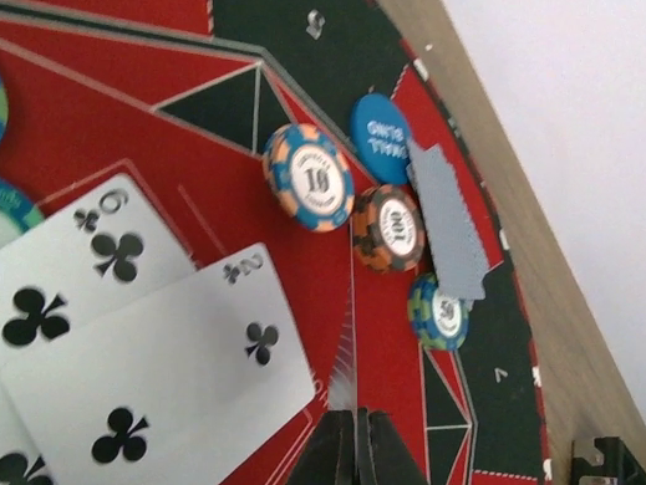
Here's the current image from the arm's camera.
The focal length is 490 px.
* **range delta the spot at x=370, y=281 minus the spot at x=61, y=269 (centimeters):** 9.7
* **farther target (the spot at x=213, y=352, the spot at x=462, y=414):** spot at x=462, y=414
* **camera-nearest of the spot at x=179, y=310 and the spot at x=507, y=330:** spot at x=179, y=310
* **estimated depth of the spot at x=489, y=445 (centimeters):** 25.8
